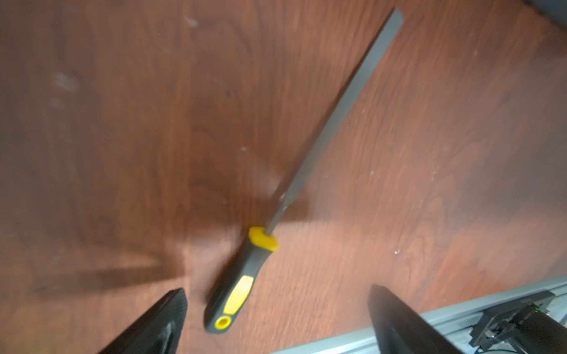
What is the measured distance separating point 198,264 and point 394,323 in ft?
0.307

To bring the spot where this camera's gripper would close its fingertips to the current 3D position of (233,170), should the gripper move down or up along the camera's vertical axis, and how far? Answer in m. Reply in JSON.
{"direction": "up", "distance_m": 0.056}

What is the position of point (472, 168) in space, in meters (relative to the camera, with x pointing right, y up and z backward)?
(0.150, 0.010, -0.154)

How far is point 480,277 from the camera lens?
242 millimetres

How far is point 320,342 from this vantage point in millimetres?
180

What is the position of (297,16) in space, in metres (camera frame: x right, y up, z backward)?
(0.008, 0.062, -0.080)

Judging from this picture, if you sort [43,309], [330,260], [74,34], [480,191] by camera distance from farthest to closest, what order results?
[480,191], [330,260], [43,309], [74,34]

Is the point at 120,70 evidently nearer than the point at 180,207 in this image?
Yes

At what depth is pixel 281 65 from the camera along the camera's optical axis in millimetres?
85

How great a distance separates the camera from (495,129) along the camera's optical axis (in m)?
0.145

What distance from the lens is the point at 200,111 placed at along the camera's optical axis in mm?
81

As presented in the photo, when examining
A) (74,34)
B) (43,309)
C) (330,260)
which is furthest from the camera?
(330,260)

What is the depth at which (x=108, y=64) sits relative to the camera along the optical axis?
67mm

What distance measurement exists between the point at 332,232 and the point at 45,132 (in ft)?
0.460

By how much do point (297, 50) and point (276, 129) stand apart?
0.032m

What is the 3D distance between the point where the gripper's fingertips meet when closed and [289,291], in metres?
0.050

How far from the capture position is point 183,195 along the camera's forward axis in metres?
0.091

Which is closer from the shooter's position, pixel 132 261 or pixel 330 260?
pixel 132 261

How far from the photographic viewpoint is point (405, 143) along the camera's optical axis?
0.123 m

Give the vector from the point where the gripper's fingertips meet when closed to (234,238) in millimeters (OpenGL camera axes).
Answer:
(-24, 22, -13)

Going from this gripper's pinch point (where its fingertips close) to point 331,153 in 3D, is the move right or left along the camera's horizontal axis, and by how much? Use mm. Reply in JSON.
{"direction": "right", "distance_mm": 29}

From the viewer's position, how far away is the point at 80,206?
80 millimetres

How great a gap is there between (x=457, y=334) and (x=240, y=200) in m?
0.388

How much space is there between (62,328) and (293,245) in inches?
4.80

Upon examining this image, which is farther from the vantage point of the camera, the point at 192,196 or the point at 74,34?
the point at 192,196

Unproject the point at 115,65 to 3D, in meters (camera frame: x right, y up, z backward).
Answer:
(-0.056, 0.037, -0.068)

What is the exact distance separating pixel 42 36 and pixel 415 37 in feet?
0.485
